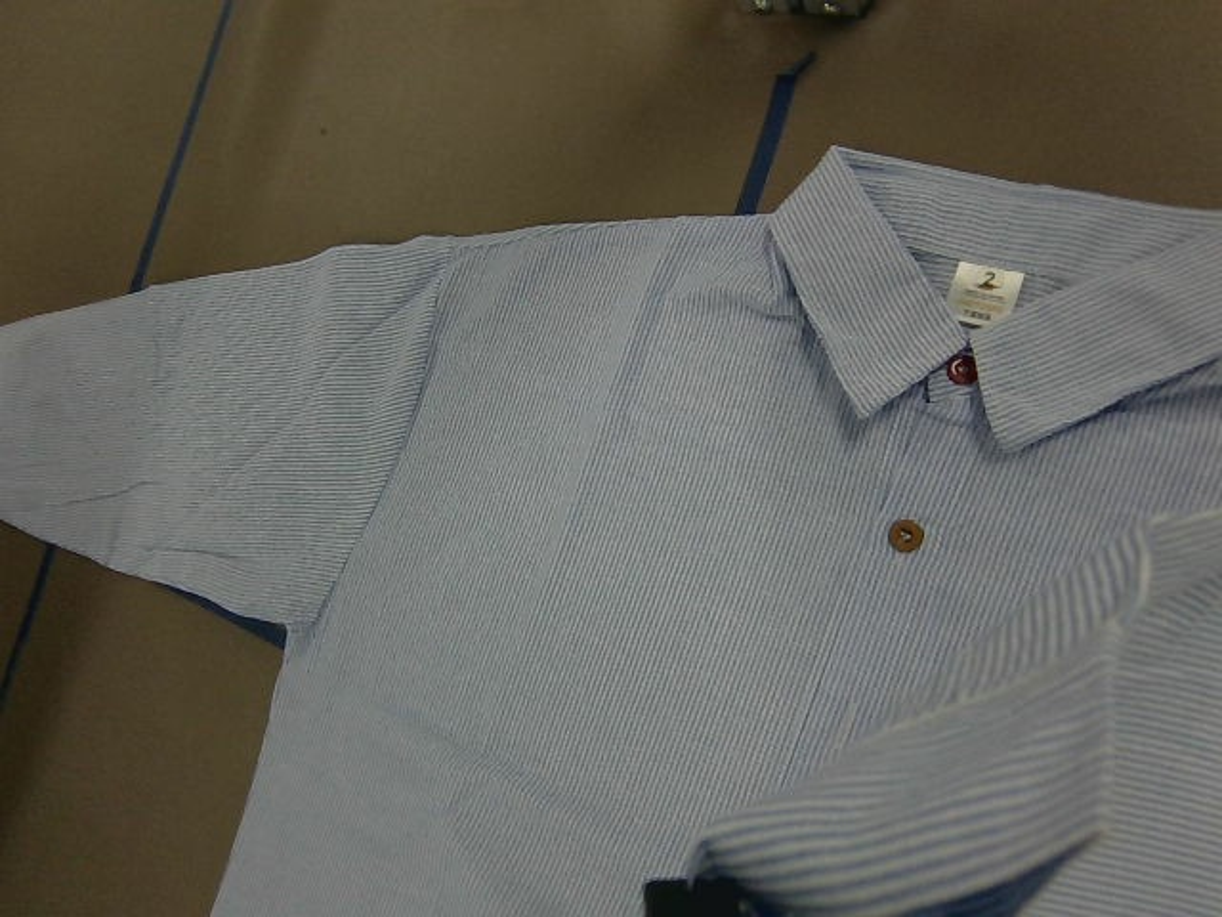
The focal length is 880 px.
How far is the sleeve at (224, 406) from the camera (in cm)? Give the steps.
Physical span ~ 19.9 cm
Edges: (224, 276), (224, 606)
Span in pixels = 606 - 276 = 330 px
Depth = focal length * physical span / span in pixels = 880 * 19.9 / 330 = 53.1 cm
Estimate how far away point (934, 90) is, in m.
0.379
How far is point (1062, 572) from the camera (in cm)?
32.8
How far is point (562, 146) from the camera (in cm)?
45.2
